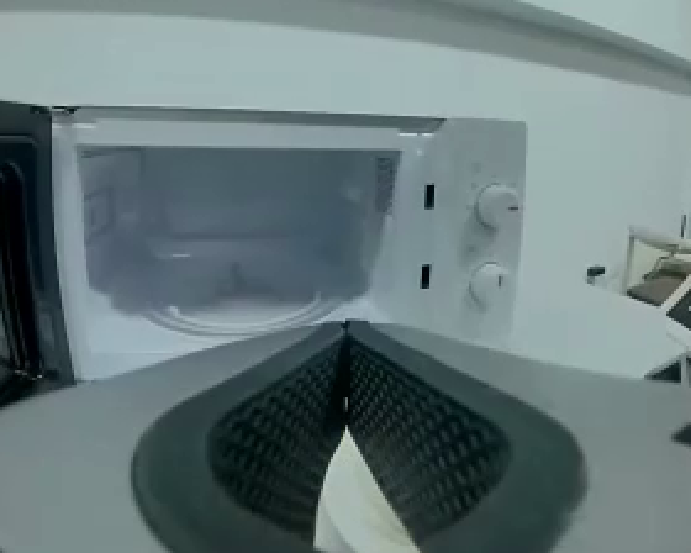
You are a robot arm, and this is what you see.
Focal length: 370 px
The z-distance from the camera to pixel column 442, row 112 is 43.1 inches.
The z-distance from the camera to pixel column 141, row 307 is 14.5 inches.
Taking depth into account, pixel column 161, row 75 and pixel column 289, row 30 are 15.0 inches apart.
From the viewpoint of this photo, pixel column 161, row 75 is 32.0 inches away.
